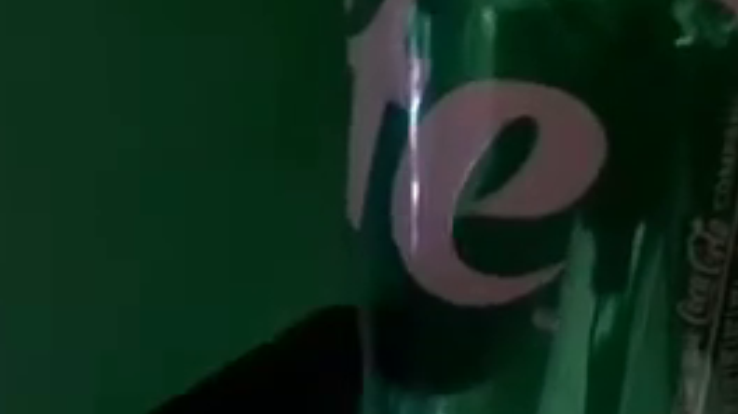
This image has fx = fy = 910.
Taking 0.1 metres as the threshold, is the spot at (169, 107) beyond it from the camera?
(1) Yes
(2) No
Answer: (1)
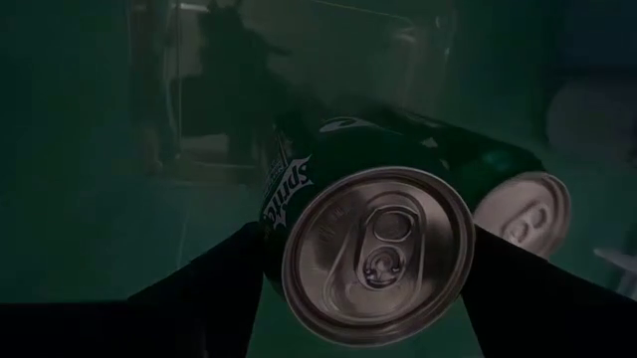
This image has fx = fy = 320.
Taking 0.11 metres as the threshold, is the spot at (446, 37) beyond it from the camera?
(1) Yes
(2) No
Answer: (1)
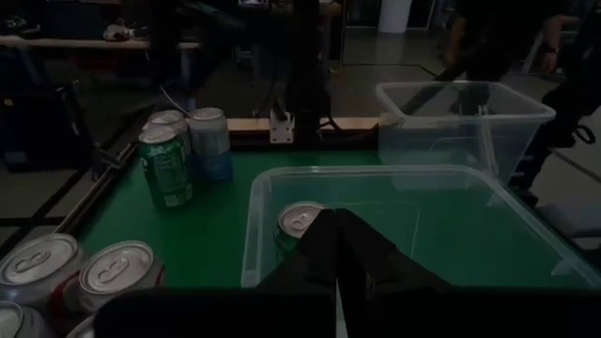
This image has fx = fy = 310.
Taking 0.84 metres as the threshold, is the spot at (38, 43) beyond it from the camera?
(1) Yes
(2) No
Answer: (1)
